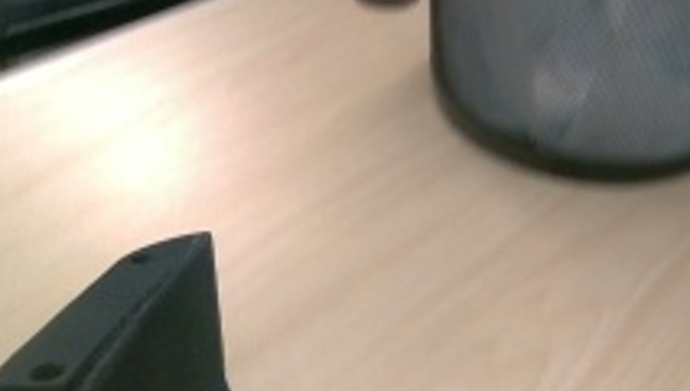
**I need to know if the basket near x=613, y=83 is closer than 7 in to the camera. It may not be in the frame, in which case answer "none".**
no

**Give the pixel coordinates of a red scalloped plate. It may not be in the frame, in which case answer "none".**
none

